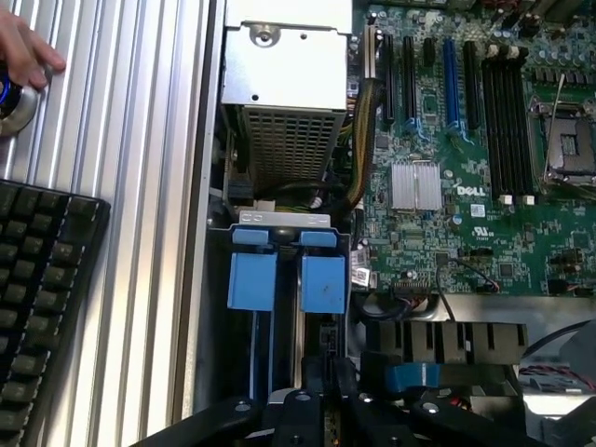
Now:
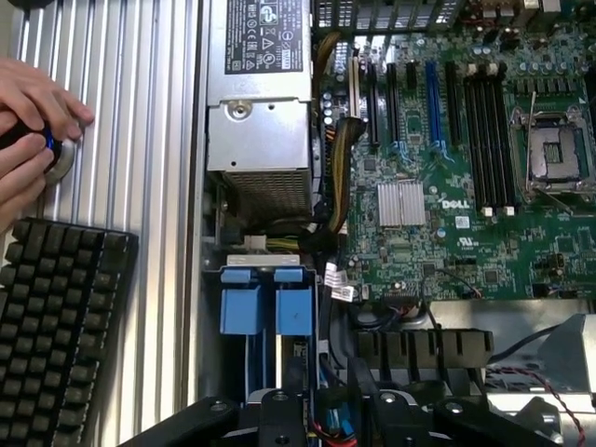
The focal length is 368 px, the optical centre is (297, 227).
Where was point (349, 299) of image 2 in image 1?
[365, 283]
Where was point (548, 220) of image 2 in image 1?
[564, 213]
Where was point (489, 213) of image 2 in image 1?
[508, 201]
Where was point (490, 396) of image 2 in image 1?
[525, 397]
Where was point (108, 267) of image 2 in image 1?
[70, 238]
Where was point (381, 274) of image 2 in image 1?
[391, 261]
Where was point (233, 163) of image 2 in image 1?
[254, 97]
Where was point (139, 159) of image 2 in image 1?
[116, 118]
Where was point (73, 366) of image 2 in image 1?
[16, 356]
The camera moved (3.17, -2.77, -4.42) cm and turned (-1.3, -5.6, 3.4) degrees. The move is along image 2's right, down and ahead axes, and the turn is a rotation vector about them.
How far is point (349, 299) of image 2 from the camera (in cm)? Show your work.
Same point in image 1: (365, 283)
Lens distortion: small
Corrected for the turn = (365, 283) rotated by (1.3, 5.6, -3.4) degrees = (406, 270)
Disparity in x = 406 - 349 = 57 px
Pixels from centre = 406 - 297 = 109 px
Depth = (focal length × move right - pixels from centre × move ahead) / disparity = (368 × 3.17 - 109 × (-4.42)) / 57 = (1166.56 - (-481.78)) / 57 = 1648.34 / 57 = 28.9 cm
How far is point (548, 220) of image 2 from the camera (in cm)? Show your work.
Same point in image 1: (564, 213)
Lens distortion: small
Corrected for the turn = (564, 213) rotated by (1.3, 5.6, -3.4) degrees = (622, 185)
Disparity in x = 622 - 548 = 74 px
Pixels from centre = 622 - 297 = 325 px
Depth = (focal length × move right - pixels from centre × move ahead) / disparity = (368 × 3.17 - 325 × (-4.42)) / 74 = (1166.56 - (-1436.5)) / 74 = 2603.06 / 74 = 35.2 cm
